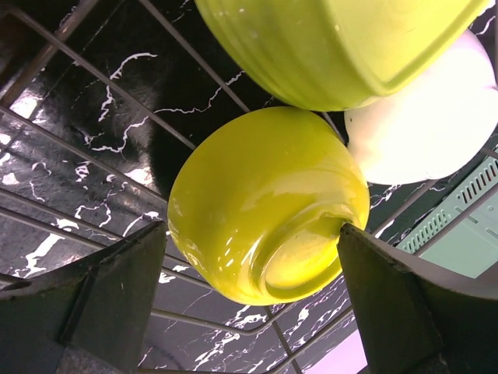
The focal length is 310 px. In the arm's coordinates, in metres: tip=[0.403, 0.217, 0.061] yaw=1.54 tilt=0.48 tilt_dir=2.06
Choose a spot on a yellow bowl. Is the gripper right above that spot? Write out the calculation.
Yellow bowl: pixel (263, 198)
Where the gripper would land: (248, 230)
Gap right in the picture: about 0.002 m
Gap up in the picture: about 0.027 m
Picture right, in the arm's axes = (cos(yaw), sin(yaw)) = (cos(1.54), sin(1.54)) = (0.031, 1.000)
Picture up, in the arm's axes = (-sin(yaw), cos(yaw)) = (-1.000, 0.031)
Move = gap right * picture right + gap up * picture up = 0.002 * (0.031, 1.000) + 0.027 * (-1.000, 0.031) = (-0.027, 0.003) m
New position = tip + move = (0.403, 0.217) + (-0.027, 0.003) = (0.376, 0.220) m
Distance to move = sqrt((-0.027)^2 + 0.003^2) = 0.027 m
Lined up (within 0.02 m)? 0.027 >= 0.02, so no
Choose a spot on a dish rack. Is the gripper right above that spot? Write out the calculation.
Dish rack: pixel (56, 39)
Where the gripper would land: (248, 230)
Gap right in the picture: about -0.058 m
Gap up in the picture: about 0.082 m
Picture right, in the arm's axes = (cos(yaw), sin(yaw)) = (cos(1.54), sin(1.54)) = (0.031, 1.000)
Picture up, in the arm's axes = (-sin(yaw), cos(yaw)) = (-1.000, 0.031)
Move = gap right * picture right + gap up * picture up = -0.058 * (0.031, 1.000) + 0.082 * (-1.000, 0.031) = (-0.084, -0.055) m
New position = tip + move = (0.403, 0.217) + (-0.084, -0.055) = (0.319, 0.162) m
Distance to move = sqrt((-0.084)^2 + (-0.055)^2) = 0.100 m
Lined up (within 0.02 m)? 0.100 >= 0.02, so no
